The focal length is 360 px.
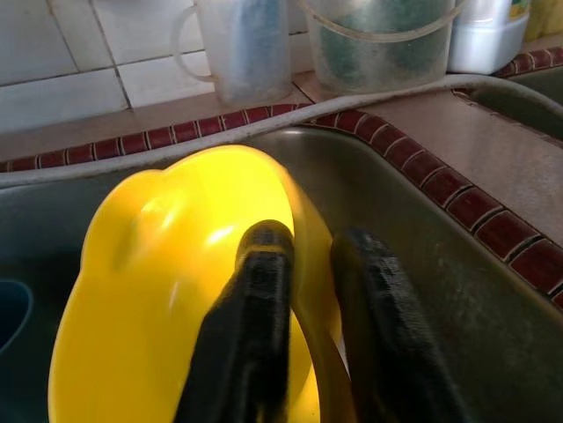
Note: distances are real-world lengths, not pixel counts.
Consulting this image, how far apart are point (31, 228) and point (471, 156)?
1.002 feet

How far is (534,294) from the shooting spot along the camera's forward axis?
136 millimetres

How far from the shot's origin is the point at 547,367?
136 mm

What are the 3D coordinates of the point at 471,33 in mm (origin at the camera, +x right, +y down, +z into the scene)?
(149, -139, 279)

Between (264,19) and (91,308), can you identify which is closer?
(91,308)

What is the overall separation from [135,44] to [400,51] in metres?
0.216

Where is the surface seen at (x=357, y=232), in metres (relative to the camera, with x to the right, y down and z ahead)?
(0.020, 0.006, 0.095)

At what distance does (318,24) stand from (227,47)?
0.228ft

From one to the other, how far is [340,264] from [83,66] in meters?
0.306

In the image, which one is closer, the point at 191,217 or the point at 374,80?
the point at 191,217

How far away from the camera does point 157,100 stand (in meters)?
0.325

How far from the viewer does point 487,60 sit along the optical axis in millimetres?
283

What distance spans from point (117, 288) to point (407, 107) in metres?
0.220

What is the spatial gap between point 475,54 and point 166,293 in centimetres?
29.1

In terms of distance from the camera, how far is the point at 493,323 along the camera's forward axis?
0.158m

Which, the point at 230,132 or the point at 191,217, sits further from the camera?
the point at 230,132

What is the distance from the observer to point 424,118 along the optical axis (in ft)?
0.793

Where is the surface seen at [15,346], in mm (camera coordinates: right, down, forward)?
(-161, 82, 211)

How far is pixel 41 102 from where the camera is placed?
301mm

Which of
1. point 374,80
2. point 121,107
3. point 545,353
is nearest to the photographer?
point 545,353

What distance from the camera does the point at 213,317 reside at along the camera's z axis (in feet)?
0.216

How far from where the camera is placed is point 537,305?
13.5 centimetres

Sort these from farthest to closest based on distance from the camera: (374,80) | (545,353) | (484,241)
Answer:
(374,80), (484,241), (545,353)
